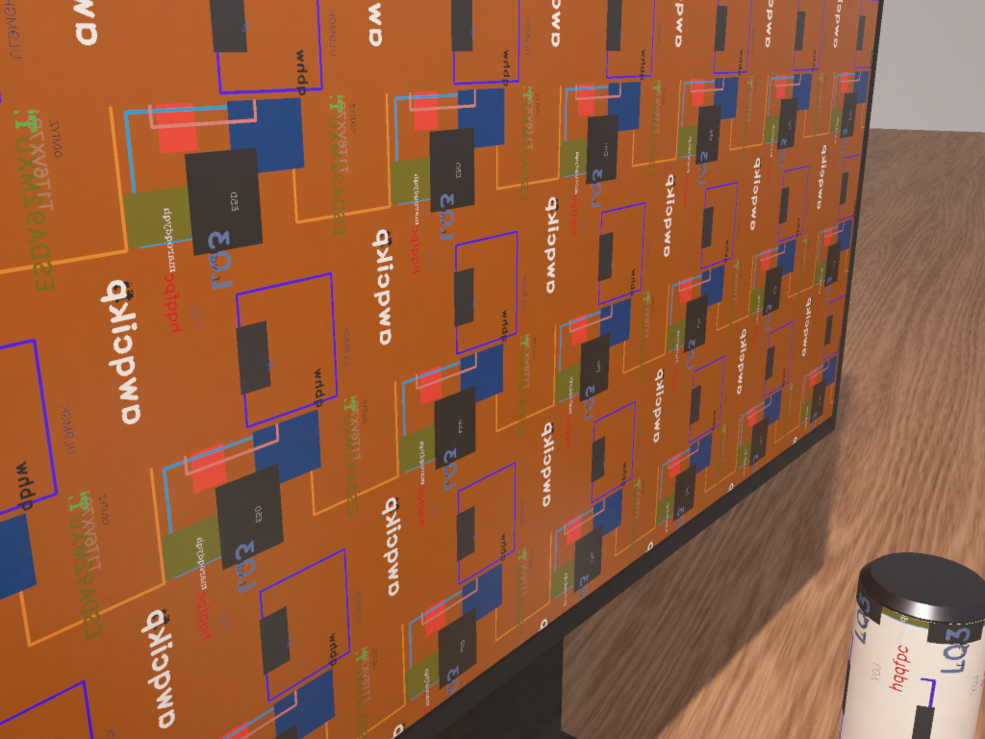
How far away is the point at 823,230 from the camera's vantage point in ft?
1.60

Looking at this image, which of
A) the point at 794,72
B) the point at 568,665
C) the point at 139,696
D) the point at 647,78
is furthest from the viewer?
the point at 568,665

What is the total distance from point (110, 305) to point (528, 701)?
240 mm

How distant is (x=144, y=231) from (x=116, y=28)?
38 millimetres

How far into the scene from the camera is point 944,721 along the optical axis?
402 mm

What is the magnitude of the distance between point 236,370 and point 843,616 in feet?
1.71

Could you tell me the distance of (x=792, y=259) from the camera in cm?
46.3

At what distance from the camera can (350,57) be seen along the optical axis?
230 mm

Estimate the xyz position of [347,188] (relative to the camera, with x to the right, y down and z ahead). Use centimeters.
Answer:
(-3.4, -4.3, 23.7)

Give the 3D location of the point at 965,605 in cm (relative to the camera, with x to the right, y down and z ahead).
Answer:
(18.6, 9.3, 39.2)

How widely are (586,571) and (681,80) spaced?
0.588 feet

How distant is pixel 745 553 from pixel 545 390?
439mm

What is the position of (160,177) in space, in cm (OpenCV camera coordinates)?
(-6.6, -3.8, 19.8)

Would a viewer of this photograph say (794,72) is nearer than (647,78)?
No

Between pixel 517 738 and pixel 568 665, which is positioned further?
pixel 568 665

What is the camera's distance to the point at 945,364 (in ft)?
3.73

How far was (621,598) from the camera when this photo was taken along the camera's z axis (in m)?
0.65

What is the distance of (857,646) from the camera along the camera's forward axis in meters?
0.42

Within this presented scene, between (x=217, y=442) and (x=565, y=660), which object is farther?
(x=565, y=660)

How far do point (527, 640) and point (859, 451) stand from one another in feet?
2.07

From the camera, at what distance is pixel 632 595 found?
2.152 ft

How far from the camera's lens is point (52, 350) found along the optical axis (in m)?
0.19

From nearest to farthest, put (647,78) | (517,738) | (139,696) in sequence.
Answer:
(139,696) → (647,78) → (517,738)
